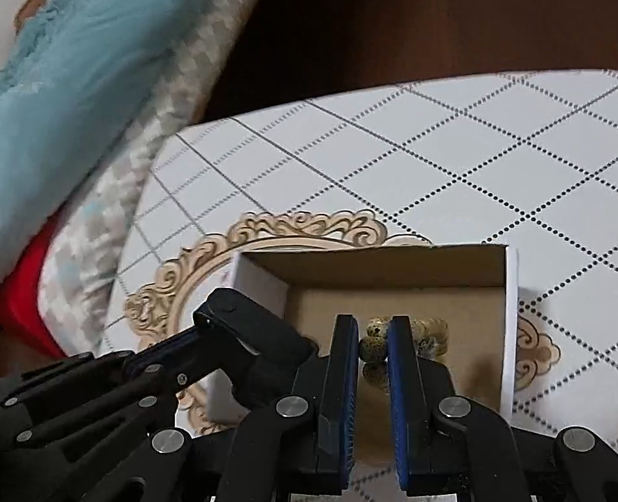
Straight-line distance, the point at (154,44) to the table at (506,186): 51.7 centimetres.
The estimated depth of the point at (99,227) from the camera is 48.8 centimetres.
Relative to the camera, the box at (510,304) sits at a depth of 18.1 centimetres.
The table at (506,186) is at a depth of 27.5 centimetres.
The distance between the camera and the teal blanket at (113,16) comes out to 48.3 centimetres.
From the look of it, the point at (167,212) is 44.2 centimetres from the camera.
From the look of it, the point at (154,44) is 51.0 centimetres from the camera.
